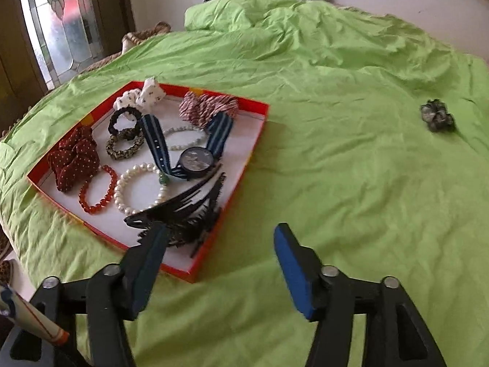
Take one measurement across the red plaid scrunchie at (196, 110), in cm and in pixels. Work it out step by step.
Actual span ≈ 8.5 cm
Edge pixels: (179, 108), (236, 113)
Span in pixels = √((236 - 179)² + (113 - 108)²) = 57 px
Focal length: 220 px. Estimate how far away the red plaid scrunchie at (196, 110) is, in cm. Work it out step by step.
Depth = focal length · actual span / span in pixels = 220 · 8.5 / 57 = 32.8 cm
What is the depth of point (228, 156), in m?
0.28
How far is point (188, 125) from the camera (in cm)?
31.9
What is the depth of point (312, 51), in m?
0.49
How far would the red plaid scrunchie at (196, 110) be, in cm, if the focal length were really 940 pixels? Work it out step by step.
Depth = focal length · actual span / span in pixels = 940 · 8.5 / 57 = 140.2 cm
